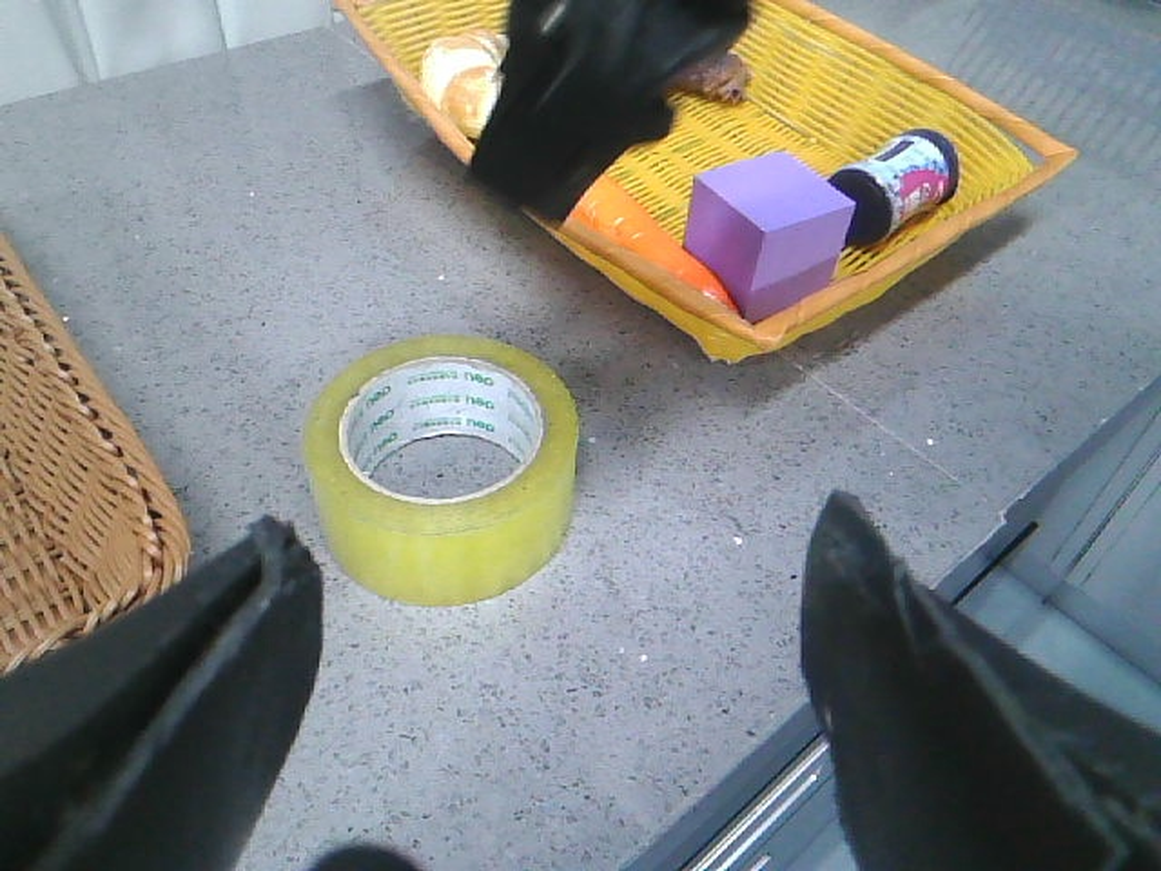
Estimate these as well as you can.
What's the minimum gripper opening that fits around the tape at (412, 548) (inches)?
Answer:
4.0 inches
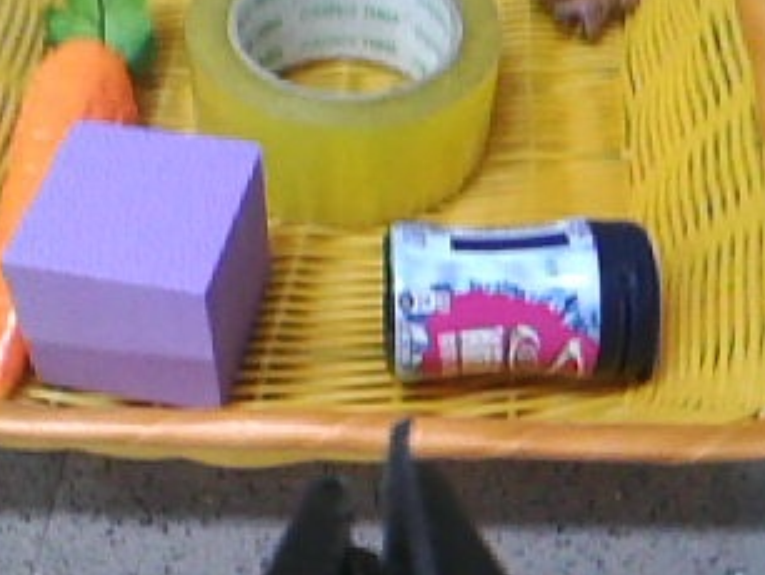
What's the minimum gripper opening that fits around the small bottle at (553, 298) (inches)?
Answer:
1.7 inches
